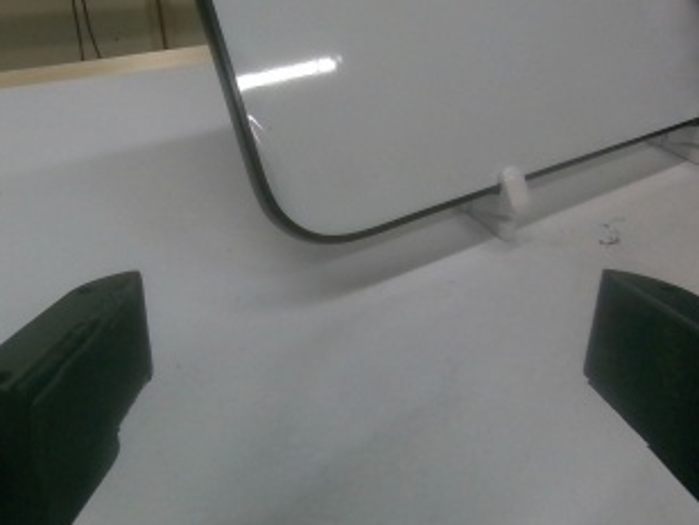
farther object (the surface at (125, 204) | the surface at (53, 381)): the surface at (125, 204)
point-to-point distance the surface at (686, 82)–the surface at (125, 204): 34 cm
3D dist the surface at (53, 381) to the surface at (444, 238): 21 cm
